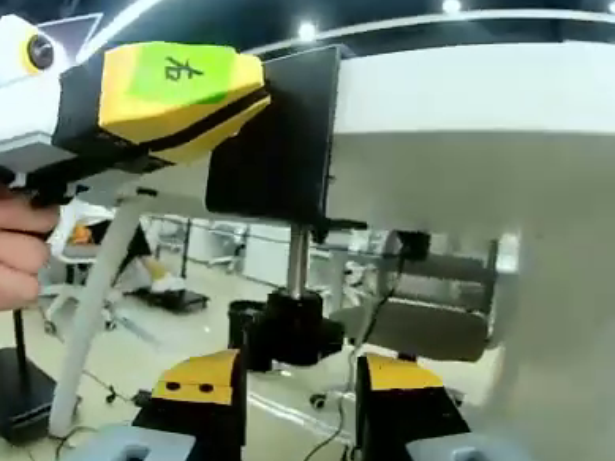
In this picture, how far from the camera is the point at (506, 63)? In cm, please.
6.2 cm.
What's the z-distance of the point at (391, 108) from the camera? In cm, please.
8.0 cm.
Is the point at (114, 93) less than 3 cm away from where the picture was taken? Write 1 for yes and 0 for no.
0
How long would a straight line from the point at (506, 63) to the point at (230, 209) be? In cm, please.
9.1 cm.
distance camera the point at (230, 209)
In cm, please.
10.6 cm.
